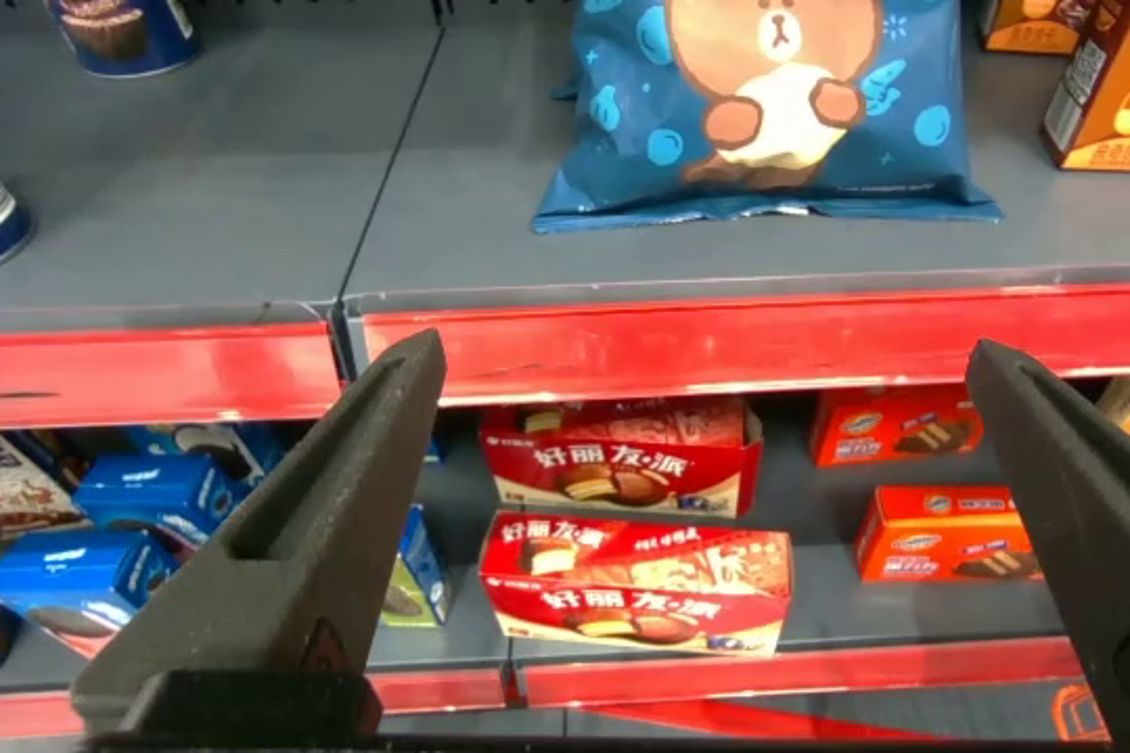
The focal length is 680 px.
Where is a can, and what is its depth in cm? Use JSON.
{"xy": [132, 34], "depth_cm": 37.6}
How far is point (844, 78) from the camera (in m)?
0.246
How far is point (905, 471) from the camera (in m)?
0.670
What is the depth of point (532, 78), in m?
0.376
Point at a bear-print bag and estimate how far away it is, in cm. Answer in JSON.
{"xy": [771, 105], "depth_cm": 24.7}
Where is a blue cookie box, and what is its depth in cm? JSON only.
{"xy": [82, 572], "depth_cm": 47.0}
